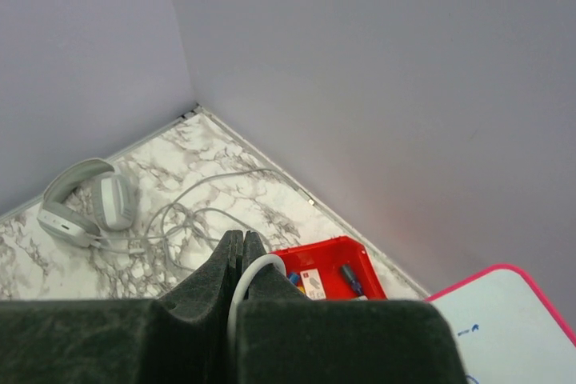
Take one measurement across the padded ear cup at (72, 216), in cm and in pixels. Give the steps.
True size ≈ 11.2 cm
Opposite edges: (45, 202), (100, 232)
Apparent size = √((100 - 45)² + (232 - 202)²) = 63 px
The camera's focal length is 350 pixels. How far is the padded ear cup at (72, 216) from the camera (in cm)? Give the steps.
Distance from the camera = focal length × true size / apparent size = 350 × 11.2 / 63 = 62.2 cm
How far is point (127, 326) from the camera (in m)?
0.032
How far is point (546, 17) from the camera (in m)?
0.266
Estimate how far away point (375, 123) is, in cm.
48.2
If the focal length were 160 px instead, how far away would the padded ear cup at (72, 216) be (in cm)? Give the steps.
Distance from the camera = focal length × true size / apparent size = 160 × 11.2 / 63 = 28.4 cm
